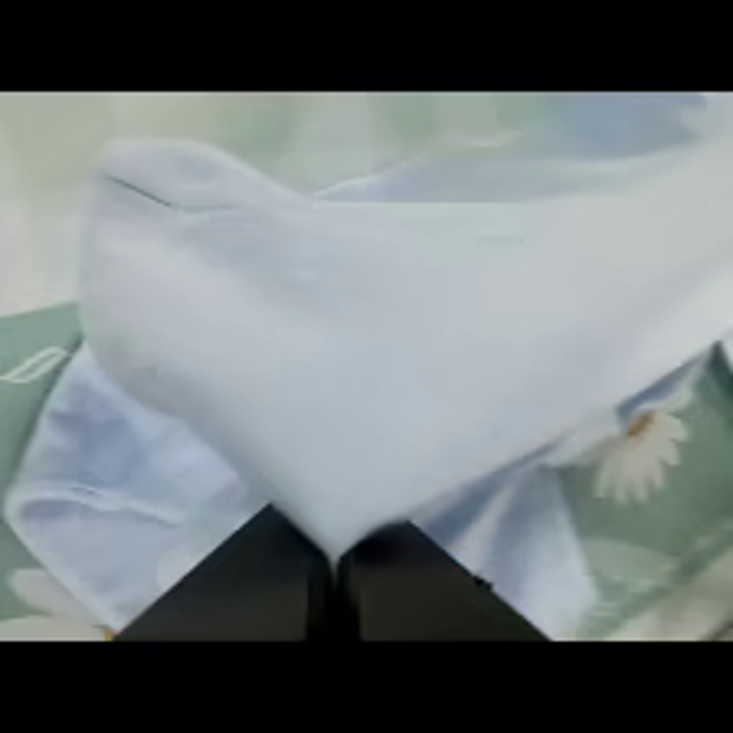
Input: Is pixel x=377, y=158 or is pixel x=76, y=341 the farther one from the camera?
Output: pixel x=377, y=158
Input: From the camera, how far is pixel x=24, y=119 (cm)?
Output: 27.0 centimetres
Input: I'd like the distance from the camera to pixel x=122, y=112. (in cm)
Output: 28.2 centimetres
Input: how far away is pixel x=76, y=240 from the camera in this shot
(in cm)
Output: 27.6 centimetres
